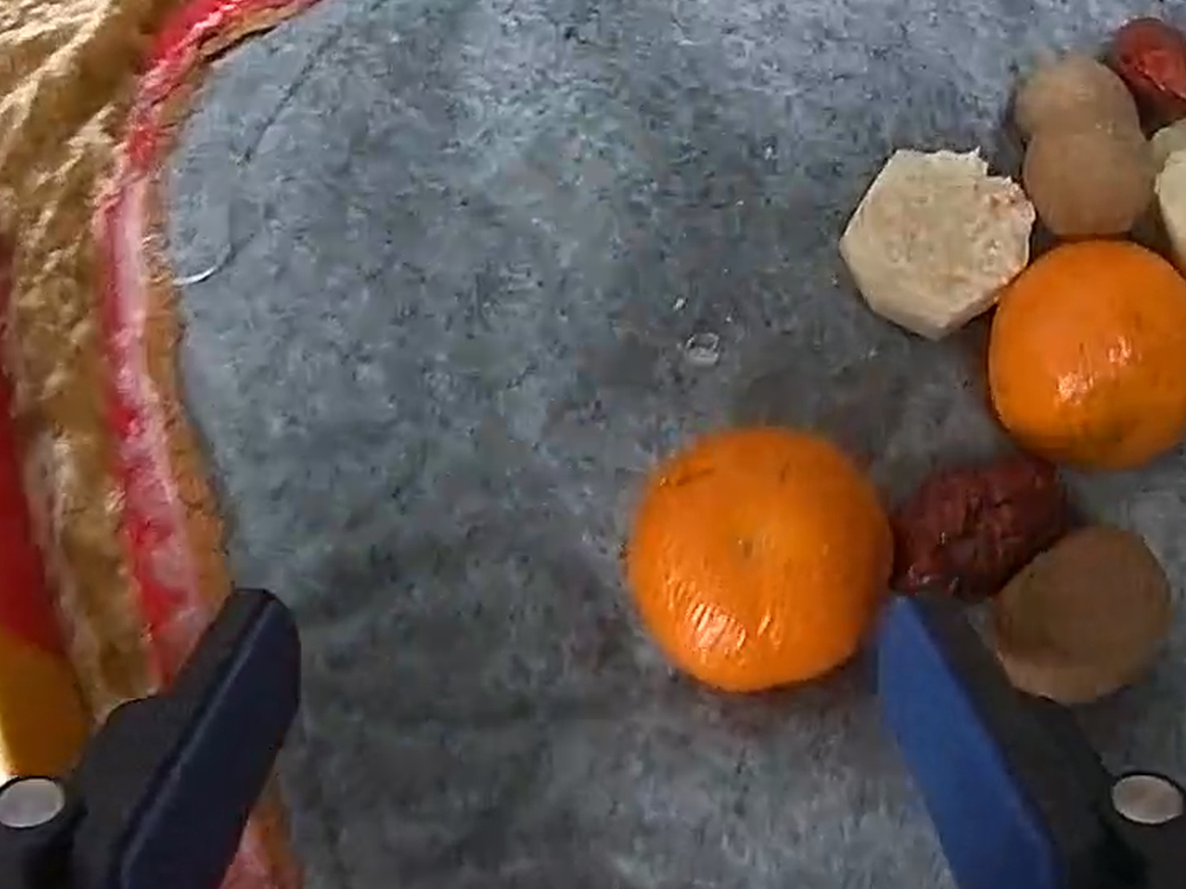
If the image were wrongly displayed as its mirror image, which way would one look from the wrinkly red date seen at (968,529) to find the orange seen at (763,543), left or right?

right

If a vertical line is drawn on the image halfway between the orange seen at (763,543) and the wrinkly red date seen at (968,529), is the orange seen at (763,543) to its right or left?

left

